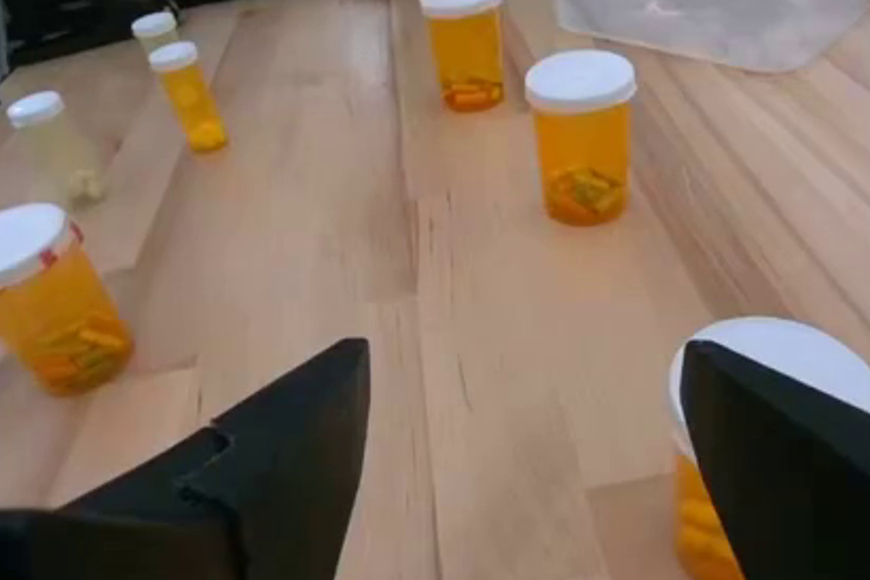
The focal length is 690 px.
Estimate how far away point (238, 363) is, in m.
0.273
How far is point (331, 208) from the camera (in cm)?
35.1
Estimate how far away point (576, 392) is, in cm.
23.9
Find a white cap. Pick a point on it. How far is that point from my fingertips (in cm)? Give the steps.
Where the fingertips would meet: at (537, 366), depth ≈ 10.9 cm
White cap: at (581, 81), depth ≈ 27.9 cm
Forward = object depth - fingertip depth = 27.9 - 10.9 = 17.0 cm
Right of the fingertips ≈ 3.4 cm
Down from the fingertips ≈ -8.7 cm
Straight-line distance = sqrt(forward^2 + right^2 + down^2) = sqrt(17.0^2 + 3.4^2 + (-8.7)^2) = 19.4 cm
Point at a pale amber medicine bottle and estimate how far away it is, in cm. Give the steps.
Pixel: (462, 1)
Edges: (431, 45), (499, 43)
Apparent size = sqrt((499 - 431)^2 + (45 - 43)^2) = 68 px
Real size ≈ 3.8 cm
Depth = focal length * real size / apparent size = 690 * 3.8 / 68 = 38.6 cm
